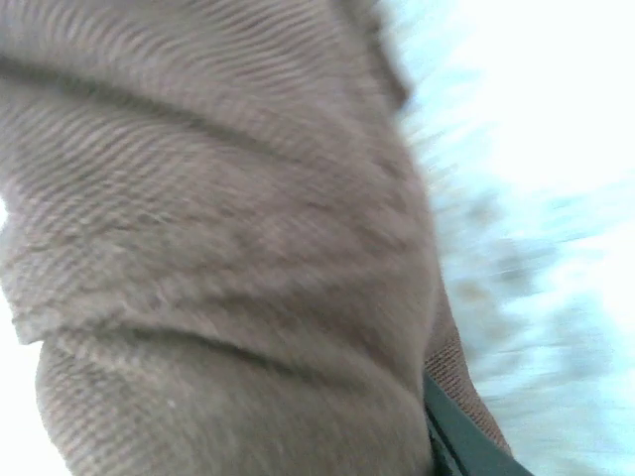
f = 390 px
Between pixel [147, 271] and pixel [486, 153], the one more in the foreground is pixel [147, 271].
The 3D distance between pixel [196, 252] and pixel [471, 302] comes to 3 in.
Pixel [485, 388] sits 4 in from the camera.
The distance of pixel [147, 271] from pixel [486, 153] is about 4 in.
